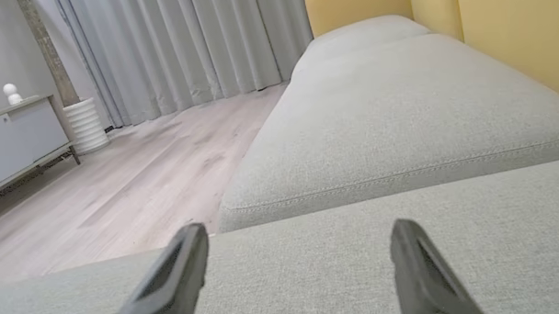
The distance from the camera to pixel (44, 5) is 145 inches.
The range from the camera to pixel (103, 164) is 112 inches.
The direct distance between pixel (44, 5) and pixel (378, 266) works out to 160 inches.
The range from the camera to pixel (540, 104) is 25 inches.
